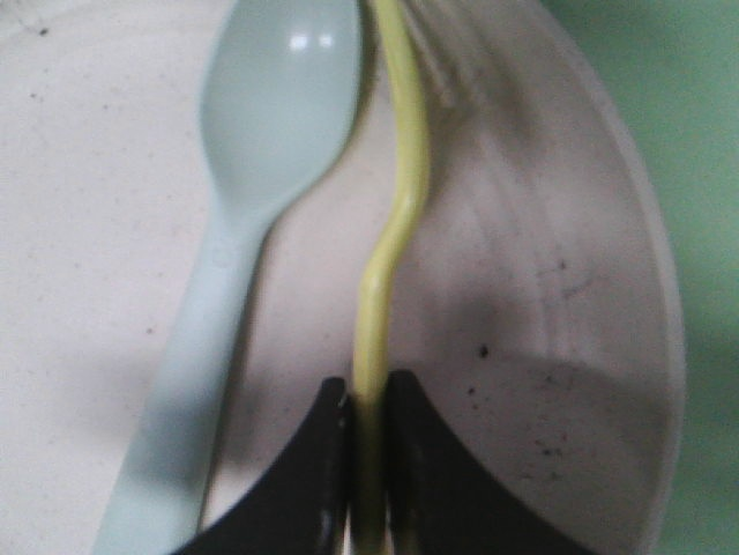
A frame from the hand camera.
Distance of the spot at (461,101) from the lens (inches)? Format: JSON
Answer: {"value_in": 4.9}
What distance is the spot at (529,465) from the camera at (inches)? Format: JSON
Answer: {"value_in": 5.0}
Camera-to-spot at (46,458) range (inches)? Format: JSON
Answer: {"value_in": 5.2}
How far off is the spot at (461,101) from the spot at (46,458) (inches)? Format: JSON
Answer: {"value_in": 4.9}
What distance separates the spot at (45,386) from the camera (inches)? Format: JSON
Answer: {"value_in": 5.1}
